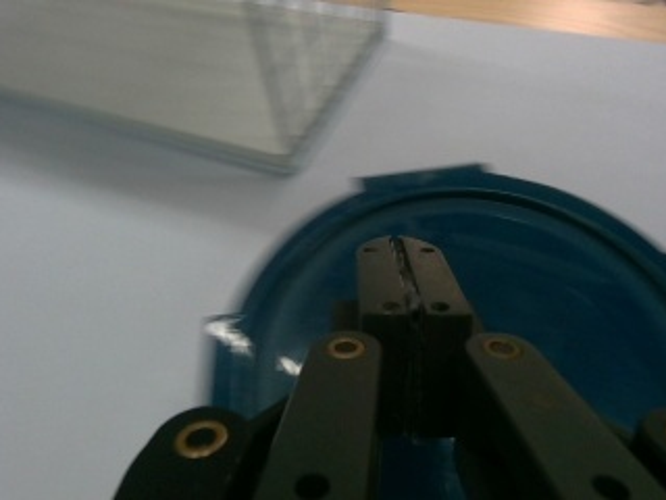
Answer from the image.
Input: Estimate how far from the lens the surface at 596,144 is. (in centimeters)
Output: 26
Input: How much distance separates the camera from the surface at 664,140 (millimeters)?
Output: 254
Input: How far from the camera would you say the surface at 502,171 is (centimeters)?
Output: 26
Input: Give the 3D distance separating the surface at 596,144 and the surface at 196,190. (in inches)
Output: 9
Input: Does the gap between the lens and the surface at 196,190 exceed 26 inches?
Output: no
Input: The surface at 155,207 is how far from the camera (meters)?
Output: 0.27
